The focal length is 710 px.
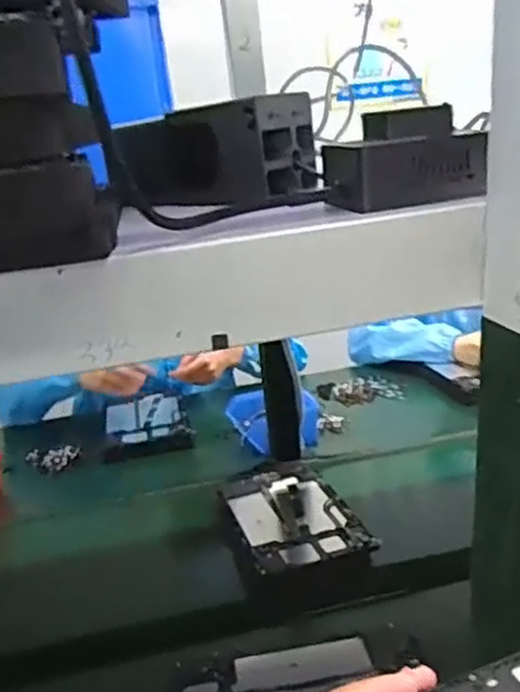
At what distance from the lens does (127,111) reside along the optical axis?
2.074ft

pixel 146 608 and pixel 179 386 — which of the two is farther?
pixel 179 386

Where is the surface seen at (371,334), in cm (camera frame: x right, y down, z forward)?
(23.0, -1.7, 148.9)

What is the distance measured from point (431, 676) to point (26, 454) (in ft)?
3.463

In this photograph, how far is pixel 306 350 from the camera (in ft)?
4.948

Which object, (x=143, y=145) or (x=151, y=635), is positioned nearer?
(x=143, y=145)

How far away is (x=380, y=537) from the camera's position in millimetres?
857

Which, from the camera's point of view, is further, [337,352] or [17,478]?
[337,352]

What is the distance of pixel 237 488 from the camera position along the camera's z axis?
99.7cm

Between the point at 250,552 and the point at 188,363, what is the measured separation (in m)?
0.540

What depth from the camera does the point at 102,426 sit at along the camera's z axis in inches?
49.82

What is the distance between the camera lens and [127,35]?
62.0 cm

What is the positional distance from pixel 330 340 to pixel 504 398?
114.2cm

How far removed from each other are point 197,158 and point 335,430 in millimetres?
787

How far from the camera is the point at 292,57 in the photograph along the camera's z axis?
0.921 m

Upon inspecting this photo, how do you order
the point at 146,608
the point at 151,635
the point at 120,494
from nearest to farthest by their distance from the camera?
1. the point at 151,635
2. the point at 146,608
3. the point at 120,494

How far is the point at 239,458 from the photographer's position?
119.6 cm

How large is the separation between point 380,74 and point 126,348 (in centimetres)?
59.5

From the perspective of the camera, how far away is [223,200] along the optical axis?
48.8 cm

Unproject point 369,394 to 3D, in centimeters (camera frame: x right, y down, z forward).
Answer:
(20.4, 9.5, 132.7)

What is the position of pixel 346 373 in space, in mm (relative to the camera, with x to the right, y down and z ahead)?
(179, 61, 1484)

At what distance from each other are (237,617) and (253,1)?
72.0 cm

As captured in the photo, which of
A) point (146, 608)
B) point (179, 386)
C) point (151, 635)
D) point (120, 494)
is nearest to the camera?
point (151, 635)
